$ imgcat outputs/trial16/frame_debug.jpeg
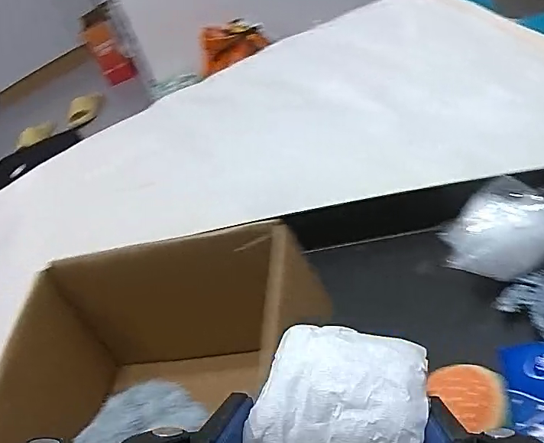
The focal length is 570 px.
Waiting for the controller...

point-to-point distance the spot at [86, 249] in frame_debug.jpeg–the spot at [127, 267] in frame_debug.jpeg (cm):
22.0
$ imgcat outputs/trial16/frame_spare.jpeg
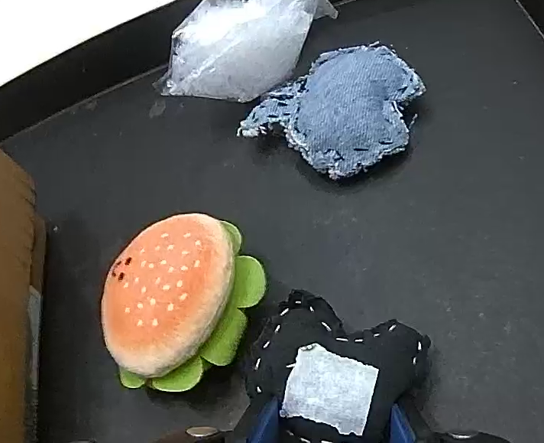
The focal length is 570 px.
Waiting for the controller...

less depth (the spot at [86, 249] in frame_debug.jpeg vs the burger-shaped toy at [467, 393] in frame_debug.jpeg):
burger-shaped toy at [467, 393] in frame_debug.jpeg
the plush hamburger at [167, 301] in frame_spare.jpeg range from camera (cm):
16.7
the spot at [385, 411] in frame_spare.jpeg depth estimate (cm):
12.4
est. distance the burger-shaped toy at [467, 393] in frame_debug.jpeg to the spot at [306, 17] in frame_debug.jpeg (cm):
146.7
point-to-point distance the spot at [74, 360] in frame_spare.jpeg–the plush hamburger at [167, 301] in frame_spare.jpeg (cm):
6.3
